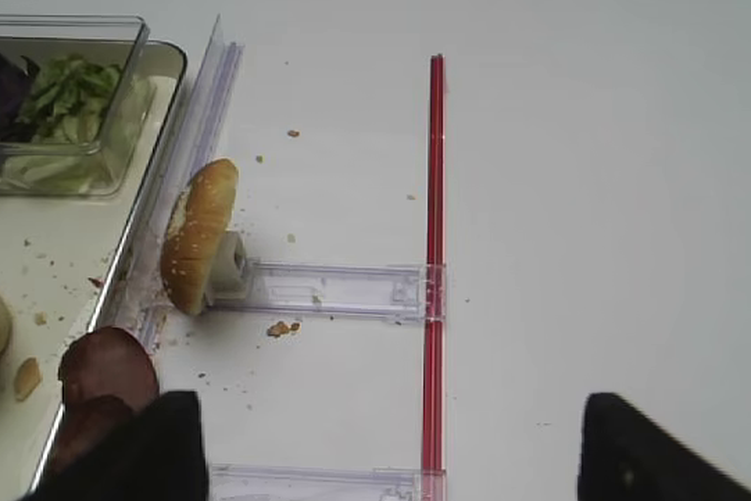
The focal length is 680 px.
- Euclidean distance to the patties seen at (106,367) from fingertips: 10 inches
